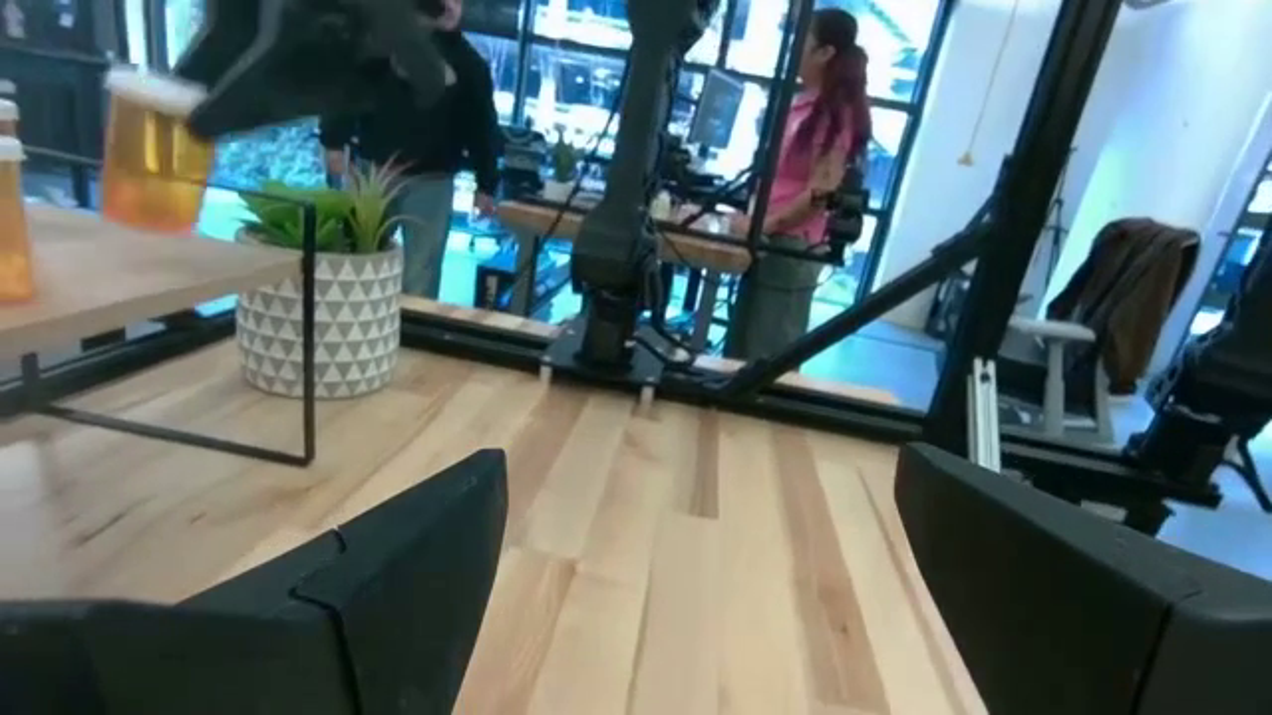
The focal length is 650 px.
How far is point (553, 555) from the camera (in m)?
0.398
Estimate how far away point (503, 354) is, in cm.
68.5
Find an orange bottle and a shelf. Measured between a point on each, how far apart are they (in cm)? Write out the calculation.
Orange bottle: at (154, 147), depth ≈ 28.5 cm
Shelf: at (120, 279), depth ≈ 29.9 cm
Difference across the image ≈ 6.3 cm
Depth difference = 29.9 − 28.5 = 1.4 cm
Distance = √(difference across the image² + depth difference²) = √(6.3² + 1.4²) = 6.5 cm
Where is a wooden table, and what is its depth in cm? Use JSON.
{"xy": [656, 537], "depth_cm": 43.7}
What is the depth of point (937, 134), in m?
3.829
